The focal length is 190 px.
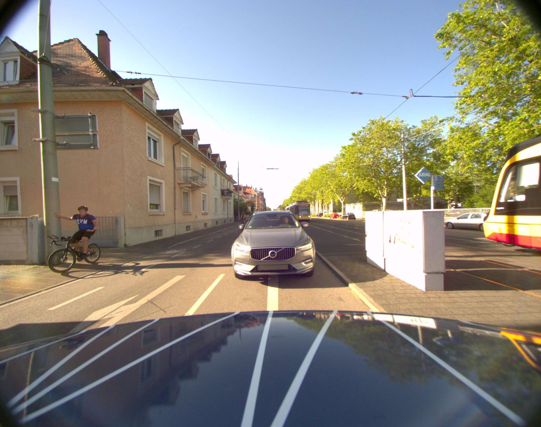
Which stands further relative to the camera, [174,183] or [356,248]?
[174,183]

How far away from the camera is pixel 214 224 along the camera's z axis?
23214 millimetres

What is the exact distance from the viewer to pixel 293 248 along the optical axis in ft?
13.0

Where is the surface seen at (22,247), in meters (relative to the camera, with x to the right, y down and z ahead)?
(-7.62, 0.97, 5.80)

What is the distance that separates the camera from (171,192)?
13701 mm

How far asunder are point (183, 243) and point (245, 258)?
894 centimetres

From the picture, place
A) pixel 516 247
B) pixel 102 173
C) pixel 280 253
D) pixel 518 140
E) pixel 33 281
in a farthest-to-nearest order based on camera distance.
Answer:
pixel 518 140 → pixel 102 173 → pixel 516 247 → pixel 33 281 → pixel 280 253

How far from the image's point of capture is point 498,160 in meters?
12.9

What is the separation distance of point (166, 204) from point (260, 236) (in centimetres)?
1060

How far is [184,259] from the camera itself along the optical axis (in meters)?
7.69

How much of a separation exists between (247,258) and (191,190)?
14887 mm

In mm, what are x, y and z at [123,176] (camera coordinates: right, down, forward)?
(-7258, -1897, 9328)

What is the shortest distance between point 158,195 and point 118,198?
316 cm

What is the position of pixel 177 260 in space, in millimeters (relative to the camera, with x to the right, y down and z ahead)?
(-3637, 1733, 7352)

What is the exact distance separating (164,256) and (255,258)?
620cm

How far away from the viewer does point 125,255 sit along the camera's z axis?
8248mm

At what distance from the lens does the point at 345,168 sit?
28.0m

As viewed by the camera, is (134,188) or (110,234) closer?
(110,234)

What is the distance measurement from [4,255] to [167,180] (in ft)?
27.3

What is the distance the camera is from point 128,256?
8026 mm

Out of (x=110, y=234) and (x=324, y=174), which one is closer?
(x=110, y=234)

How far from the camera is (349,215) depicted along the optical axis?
39554 millimetres

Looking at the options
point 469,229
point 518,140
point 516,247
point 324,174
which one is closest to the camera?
point 516,247
